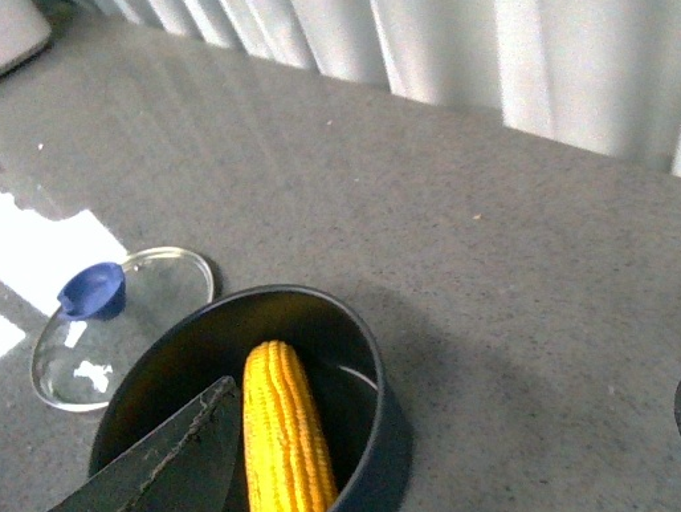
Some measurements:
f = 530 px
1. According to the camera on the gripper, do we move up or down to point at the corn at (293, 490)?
Down
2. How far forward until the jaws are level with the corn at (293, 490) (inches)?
Approximately 4.5 inches
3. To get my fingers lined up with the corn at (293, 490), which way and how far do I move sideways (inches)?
Left by 2.9 inches
